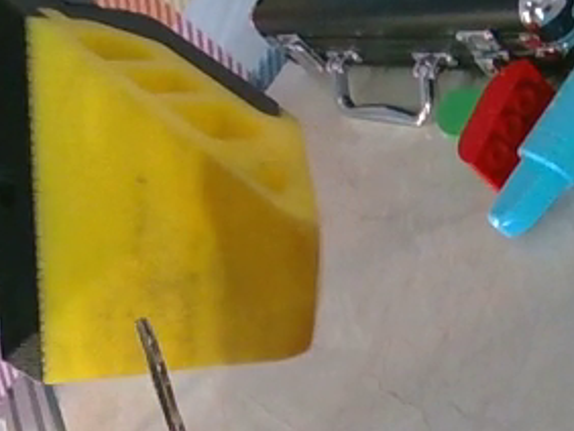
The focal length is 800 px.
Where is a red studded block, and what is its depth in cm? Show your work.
Pixel: (518, 96)
Edge pixels: (476, 172), (534, 65)
Size in the image = √((534 − 476)² + (172 − 65)²) = 122 px
Actual size ≈ 6.4 cm
Distance from the camera = focal length × actual size / size in the image = 800 × 6.4 / 122 = 42.0 cm
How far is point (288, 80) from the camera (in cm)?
66.5
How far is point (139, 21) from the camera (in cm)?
13.4
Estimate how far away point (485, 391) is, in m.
0.382
